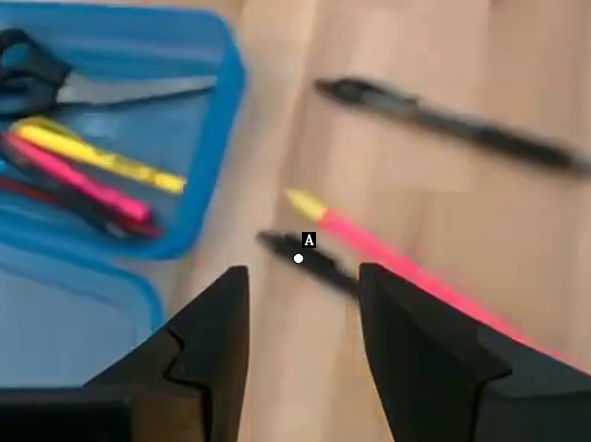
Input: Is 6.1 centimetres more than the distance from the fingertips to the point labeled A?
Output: no
